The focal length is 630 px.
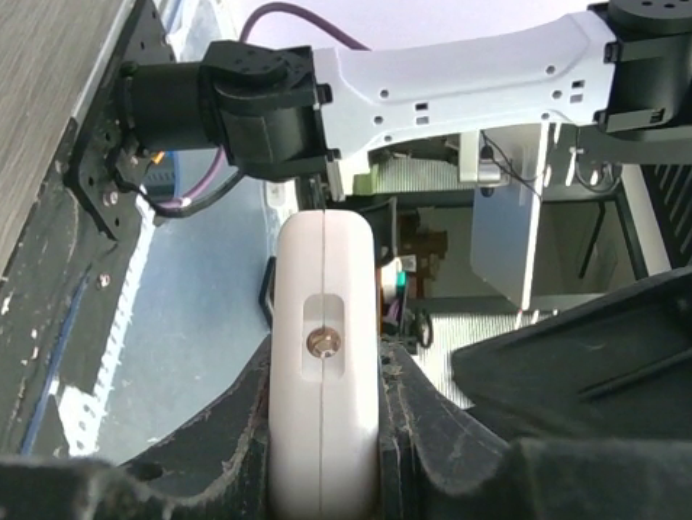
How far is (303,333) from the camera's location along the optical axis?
9.8cm

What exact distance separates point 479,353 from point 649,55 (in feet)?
1.041

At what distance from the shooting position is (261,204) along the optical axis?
2.837 ft

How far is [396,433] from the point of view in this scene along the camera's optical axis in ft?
0.305

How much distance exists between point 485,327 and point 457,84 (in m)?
4.184

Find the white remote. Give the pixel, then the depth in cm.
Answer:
[322, 355], 9.6 cm

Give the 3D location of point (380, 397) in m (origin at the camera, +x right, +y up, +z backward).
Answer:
(0.006, -0.023, -0.105)

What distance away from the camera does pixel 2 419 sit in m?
0.314

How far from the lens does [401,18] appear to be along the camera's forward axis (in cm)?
72.8

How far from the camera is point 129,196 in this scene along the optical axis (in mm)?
452

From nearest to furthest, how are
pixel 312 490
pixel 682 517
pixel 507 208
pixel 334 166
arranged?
1. pixel 682 517
2. pixel 312 490
3. pixel 334 166
4. pixel 507 208

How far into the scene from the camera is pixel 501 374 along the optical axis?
171 millimetres

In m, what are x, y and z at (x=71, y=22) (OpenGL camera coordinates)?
(-0.173, 0.150, -0.397)

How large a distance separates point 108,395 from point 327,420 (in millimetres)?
368

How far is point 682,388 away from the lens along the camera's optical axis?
0.174 meters

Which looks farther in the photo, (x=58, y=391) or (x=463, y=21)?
(x=463, y=21)

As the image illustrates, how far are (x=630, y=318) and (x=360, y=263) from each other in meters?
0.115

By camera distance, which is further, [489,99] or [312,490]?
[489,99]
